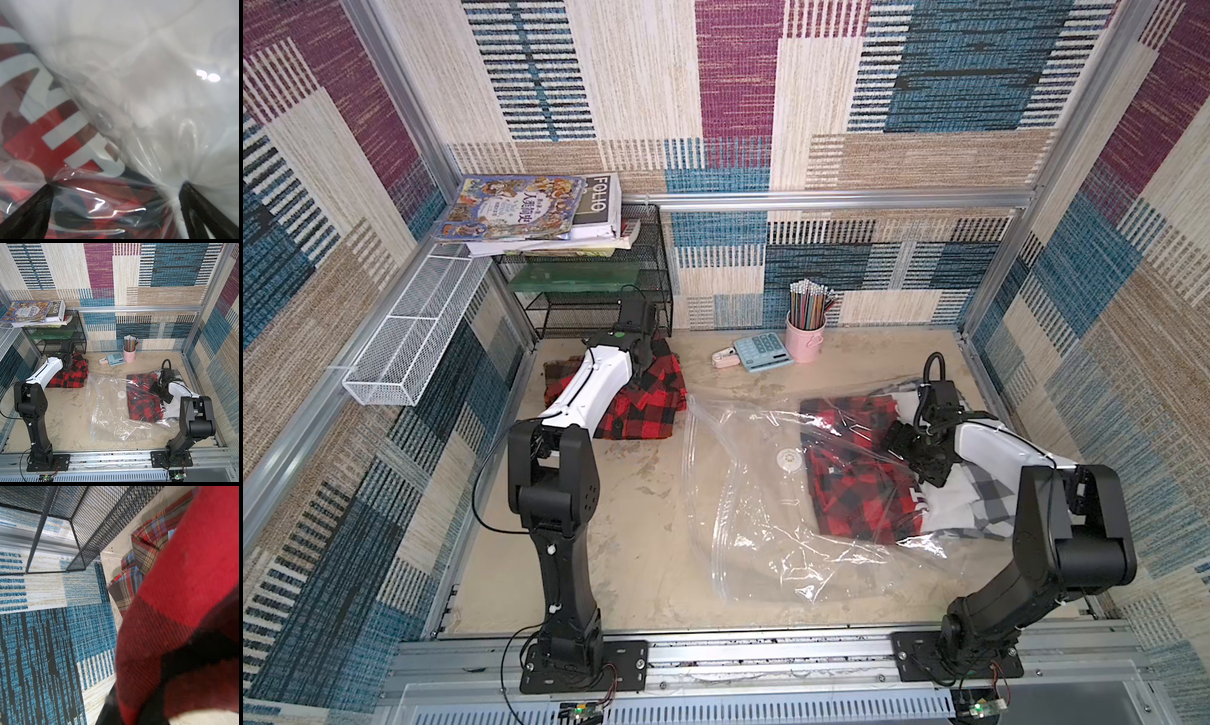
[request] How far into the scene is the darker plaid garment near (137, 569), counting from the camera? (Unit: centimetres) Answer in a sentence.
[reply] The camera's distance to the darker plaid garment near (137, 569) comes out to 26.1 centimeters.
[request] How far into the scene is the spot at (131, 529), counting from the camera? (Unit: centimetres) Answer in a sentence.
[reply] The camera's distance to the spot at (131, 529) comes out to 29.9 centimeters.
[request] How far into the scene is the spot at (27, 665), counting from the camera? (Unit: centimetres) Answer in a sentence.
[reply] The camera's distance to the spot at (27, 665) comes out to 31.8 centimeters.
